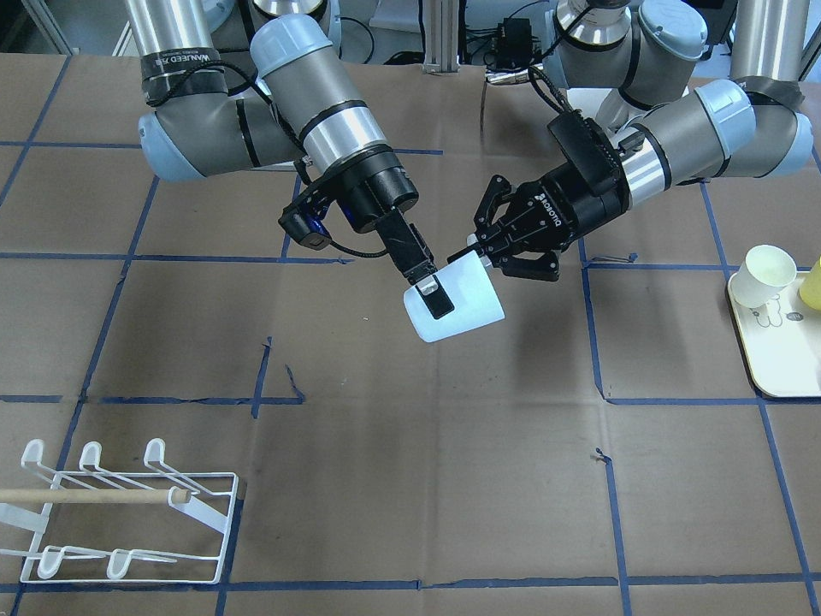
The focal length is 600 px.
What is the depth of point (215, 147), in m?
0.64
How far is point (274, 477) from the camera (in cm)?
79.3
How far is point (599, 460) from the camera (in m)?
0.82
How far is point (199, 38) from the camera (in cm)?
62.2
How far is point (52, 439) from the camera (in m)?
0.80
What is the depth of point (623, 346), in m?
0.91
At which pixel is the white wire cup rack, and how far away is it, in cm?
(65, 565), 71.6 cm
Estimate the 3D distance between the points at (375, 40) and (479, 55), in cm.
40.7
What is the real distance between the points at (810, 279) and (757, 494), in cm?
35.4
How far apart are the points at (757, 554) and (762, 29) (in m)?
0.64
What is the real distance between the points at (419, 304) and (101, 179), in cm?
78.3
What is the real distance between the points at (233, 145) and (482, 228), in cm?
28.9
